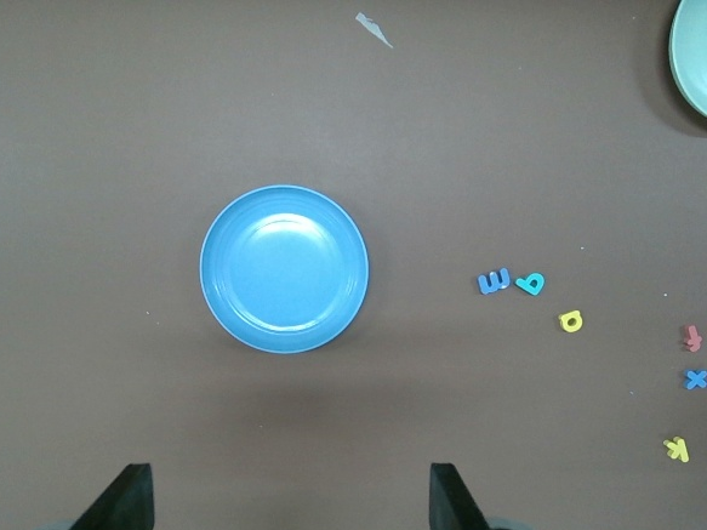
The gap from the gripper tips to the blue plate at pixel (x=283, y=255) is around 16 inches.
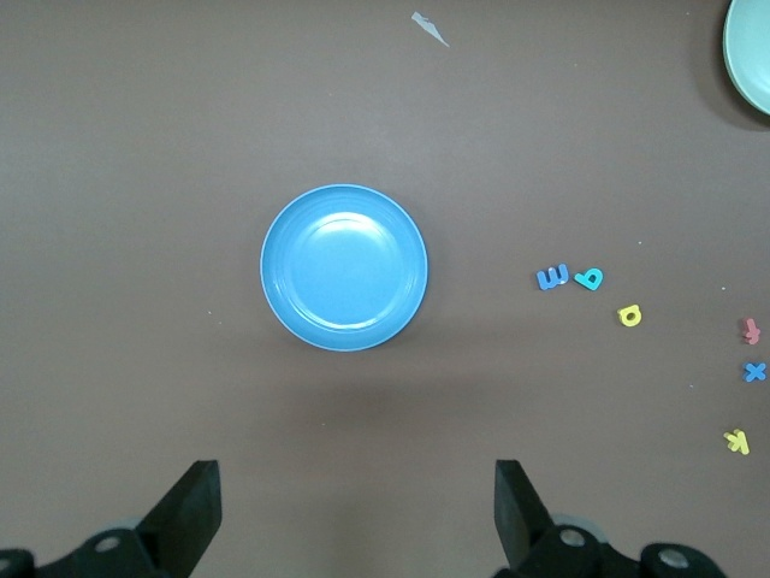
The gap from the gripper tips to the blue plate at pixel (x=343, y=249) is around 16 inches.
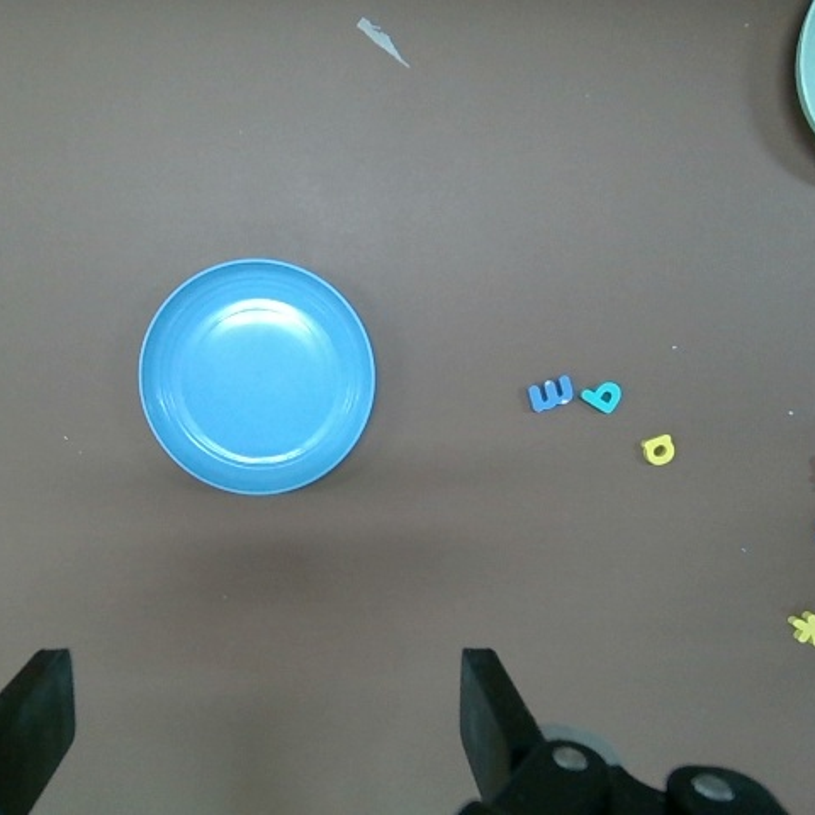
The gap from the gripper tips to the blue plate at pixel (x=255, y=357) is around 16 inches.
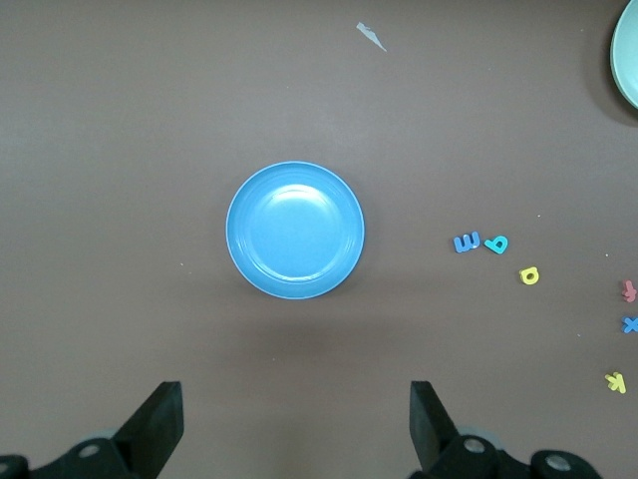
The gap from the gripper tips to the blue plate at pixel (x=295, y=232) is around 16 inches.
